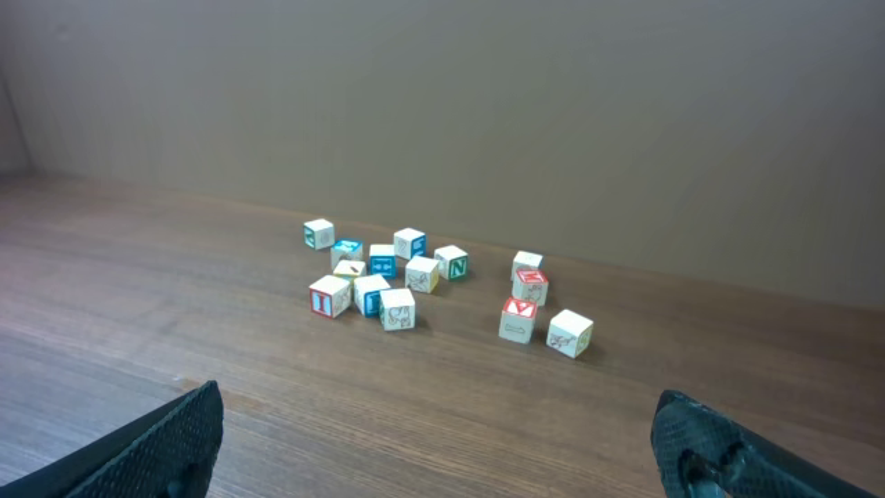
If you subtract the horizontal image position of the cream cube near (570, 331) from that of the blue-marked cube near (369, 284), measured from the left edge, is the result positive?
No.

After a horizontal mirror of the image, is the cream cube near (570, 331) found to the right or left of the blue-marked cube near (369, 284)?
Left.

